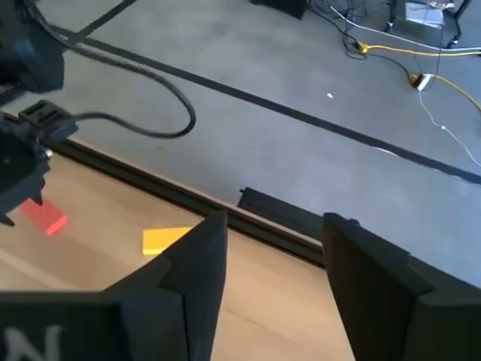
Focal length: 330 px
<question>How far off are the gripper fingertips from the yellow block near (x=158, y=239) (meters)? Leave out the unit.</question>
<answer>0.326</answer>
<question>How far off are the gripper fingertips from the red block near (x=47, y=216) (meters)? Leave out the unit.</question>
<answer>0.396</answer>
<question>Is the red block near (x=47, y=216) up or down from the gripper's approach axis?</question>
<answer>down</answer>
